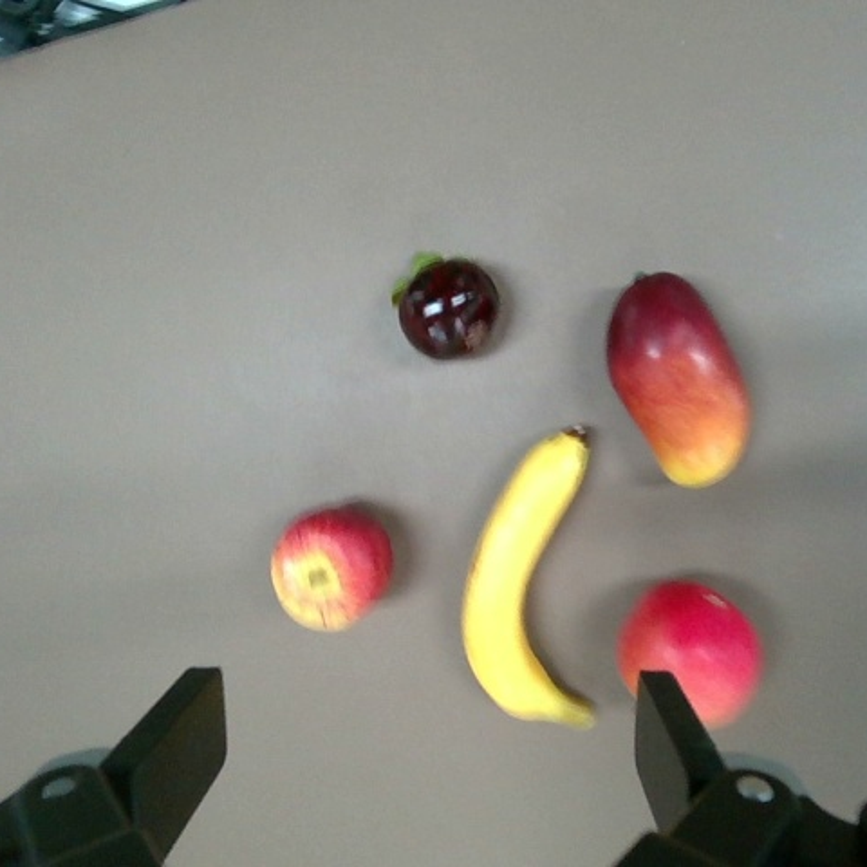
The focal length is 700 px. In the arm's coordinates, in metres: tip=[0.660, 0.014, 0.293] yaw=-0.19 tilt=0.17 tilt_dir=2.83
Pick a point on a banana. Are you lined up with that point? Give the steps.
Banana: at (542, 488)
Where the gripper would land: (530, 517)
Offset right in the picture ~ 0.008 m
Offset up in the picture ~ 0.017 m
Picture right, in the arm's axes = (cos(yaw), sin(yaw)) = (cos(-0.19), sin(-0.19)) = (0.982, -0.189)
Picture up, in the arm's axes = (-sin(yaw), cos(yaw)) = (0.189, 0.982)
Move = offset right * picture right + offset up * picture up = 0.008 * (0.982, -0.189) + 0.017 * (0.189, 0.982) = (0.011, 0.015) m
New position = tip + move = (0.660, 0.014) + (0.011, 0.015) = (0.671, 0.029) m
Length of the move = sqrt(0.011**2 + 0.015**2) = 0.019 m
Lined up (within 0.02 m)? 0.019 < 0.02, so yes
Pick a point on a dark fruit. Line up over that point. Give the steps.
Dark fruit: at (450, 298)
Where the gripper would land: (530, 517)
Offset right in the picture ~ -0.042 m
Offset up in the picture ~ 0.126 m
Picture right, in the arm's axes = (cos(yaw), sin(yaw)) = (cos(-0.19), sin(-0.19)) = (0.982, -0.189)
Picture up, in the arm's axes = (-sin(yaw), cos(yaw)) = (0.189, 0.982)
Move = offset right * picture right + offset up * picture up = -0.042 * (0.982, -0.189) + 0.126 * (0.189, 0.982) = (-0.017, 0.132) m
New position = tip + move = (0.660, 0.014) + (-0.017, 0.132) = (0.643, 0.146) m
Length of the move = sqrt((-0.017)**2 + 0.132**2) = 0.133 m
Lined up before the move (within 0.02 m)? 0.133 >= 0.02, so no
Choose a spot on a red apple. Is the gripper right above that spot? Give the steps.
Red apple: at (333, 551)
Where the gripper would land: (530, 517)
Offset right in the picture ~ -0.113 m
Offset up in the picture ~ -0.018 m
Picture right, in the arm's axes = (cos(yaw), sin(yaw)) = (cos(-0.19), sin(-0.19)) = (0.982, -0.189)
Picture up, in the arm's axes = (-sin(yaw), cos(yaw)) = (0.189, 0.982)
Move = offset right * picture right + offset up * picture up = -0.113 * (0.982, -0.189) + (-0.018) * (0.189, 0.982) = (-0.114, 0.004) m
New position = tip + move = (0.660, 0.014) + (-0.114, 0.004) = (0.546, 0.018) m
Length of the move = sqrt((-0.114)**2 + 0.004**2) = 0.114 m
Lined up (within 0.02 m)? 0.114 >= 0.02, so no
